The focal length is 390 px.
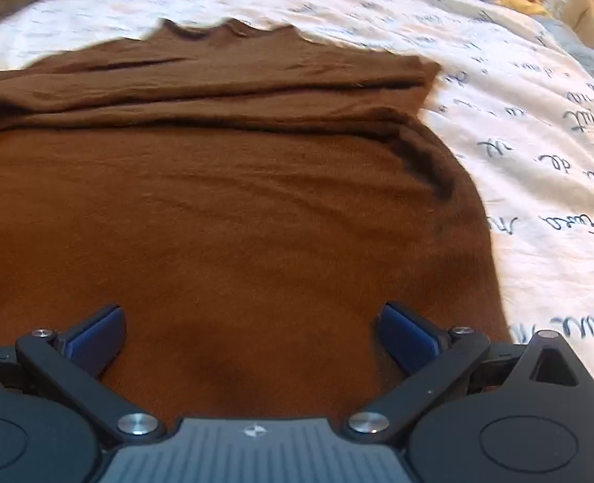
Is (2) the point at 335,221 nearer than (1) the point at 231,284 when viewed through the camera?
No

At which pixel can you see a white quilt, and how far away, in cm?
(574, 189), 19.1 cm

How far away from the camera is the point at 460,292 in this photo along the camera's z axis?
0.507 feet

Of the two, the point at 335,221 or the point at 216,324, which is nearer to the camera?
the point at 216,324

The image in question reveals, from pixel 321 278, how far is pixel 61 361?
0.11 m

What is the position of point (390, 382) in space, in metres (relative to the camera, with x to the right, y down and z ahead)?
(0.034, 0.050, 0.132)

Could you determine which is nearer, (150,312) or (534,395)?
(534,395)

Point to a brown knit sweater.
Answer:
(180,221)

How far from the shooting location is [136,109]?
24.8cm

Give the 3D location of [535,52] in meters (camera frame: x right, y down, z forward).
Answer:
(0.273, -0.200, 0.340)

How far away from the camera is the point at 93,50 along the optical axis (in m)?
0.35

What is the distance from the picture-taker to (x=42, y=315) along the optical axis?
13.6cm

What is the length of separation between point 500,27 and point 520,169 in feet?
1.15

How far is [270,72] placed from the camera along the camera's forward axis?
0.935 feet

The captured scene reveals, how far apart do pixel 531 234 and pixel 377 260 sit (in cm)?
8.7

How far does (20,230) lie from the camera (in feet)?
0.55

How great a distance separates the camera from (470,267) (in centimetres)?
16.2

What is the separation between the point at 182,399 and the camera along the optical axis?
0.12 meters

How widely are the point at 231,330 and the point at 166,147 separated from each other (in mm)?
133
